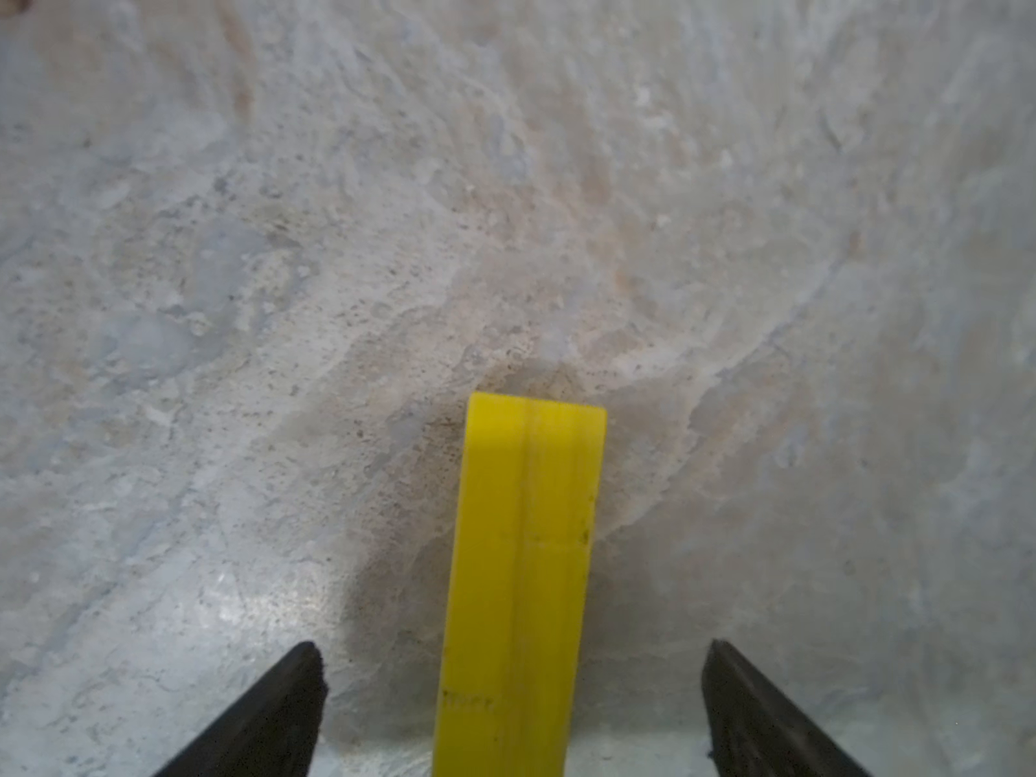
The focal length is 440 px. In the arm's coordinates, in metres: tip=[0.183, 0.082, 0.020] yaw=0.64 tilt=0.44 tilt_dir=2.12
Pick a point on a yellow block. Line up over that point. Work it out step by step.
Yellow block: pixel (531, 465)
Spot straight below the gripper: (509, 660)
Error right in the image ≈ 0.003 m
Error up in the image ≈ 0.041 m
Image right, in the arm's axes = (cos(yaw), sin(yaw)) = (cos(0.64), sin(0.64)) = (0.802, 0.597)
Image up, in the arm's axes = (-sin(yaw), cos(yaw)) = (-0.597, 0.802)
Move = error right * image right + error up * image up = 0.003 * (0.802, 0.597) + 0.041 * (-0.597, 0.802) = (-0.022, 0.035) m
New position = tip + move = (0.183, 0.082) + (-0.022, 0.035) = (0.161, 0.117) m
Distance to move = sqrt((-0.022)^2 + 0.035^2) = 0.041 m
Already lined up (within 0.02 m)? 0.041 >= 0.02, so no
